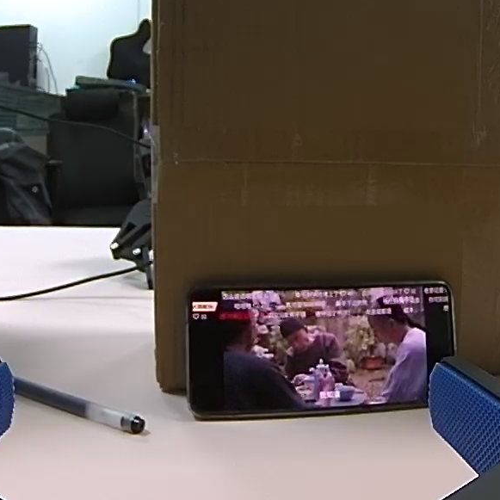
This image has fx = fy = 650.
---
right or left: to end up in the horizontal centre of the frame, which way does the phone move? left
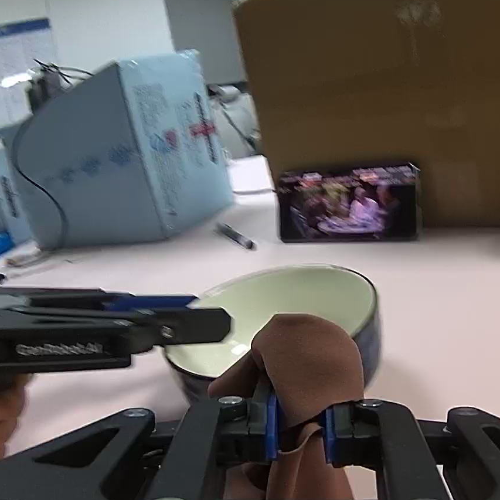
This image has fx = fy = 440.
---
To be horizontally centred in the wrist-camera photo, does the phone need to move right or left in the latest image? left
